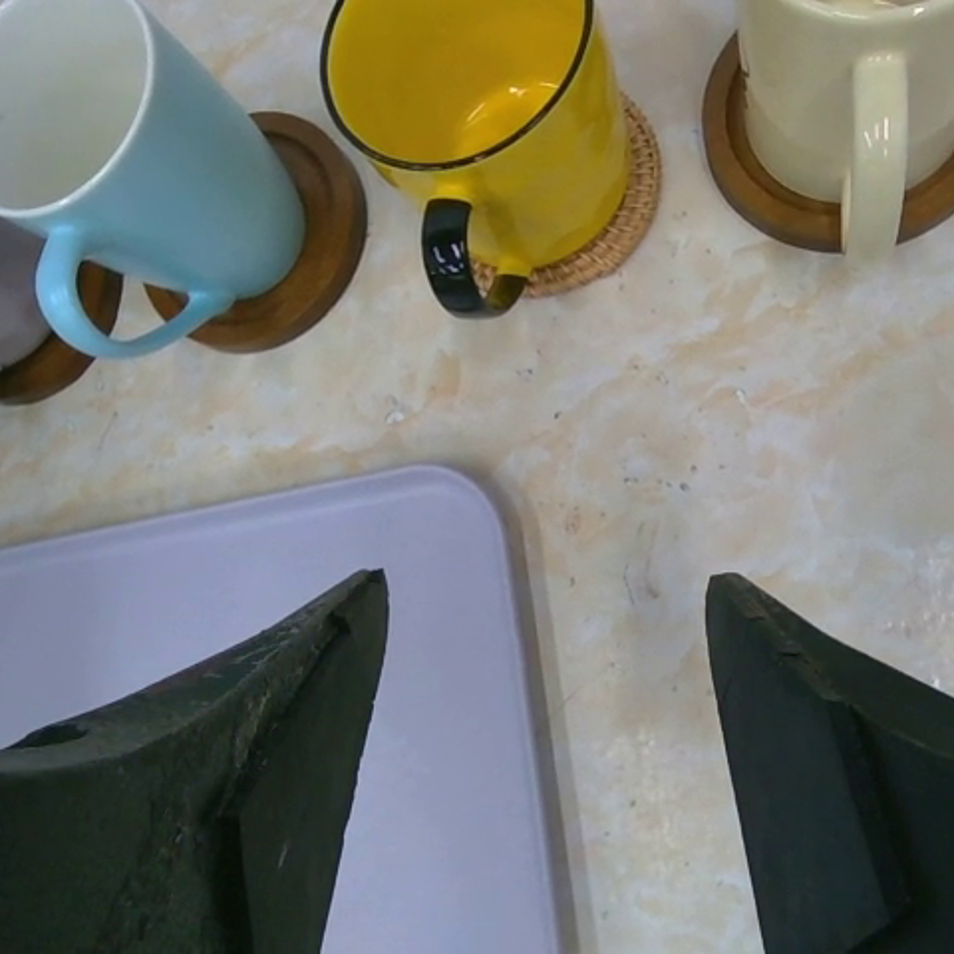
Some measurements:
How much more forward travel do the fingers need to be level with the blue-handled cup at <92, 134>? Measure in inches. 7.7 in.
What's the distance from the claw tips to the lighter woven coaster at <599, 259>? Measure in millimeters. 186 mm.
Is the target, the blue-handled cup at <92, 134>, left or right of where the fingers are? Left.
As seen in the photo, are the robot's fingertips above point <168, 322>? No.
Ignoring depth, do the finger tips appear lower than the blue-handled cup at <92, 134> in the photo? Yes.
